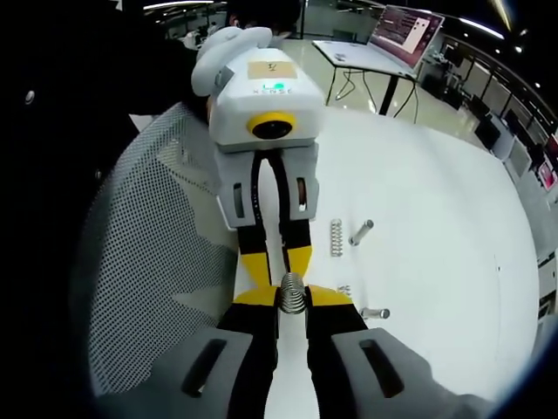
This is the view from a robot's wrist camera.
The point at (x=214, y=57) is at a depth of 8cm.
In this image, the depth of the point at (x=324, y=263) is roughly 24cm.
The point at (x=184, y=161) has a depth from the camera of 20cm.
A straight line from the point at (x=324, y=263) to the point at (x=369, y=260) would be 7cm long.
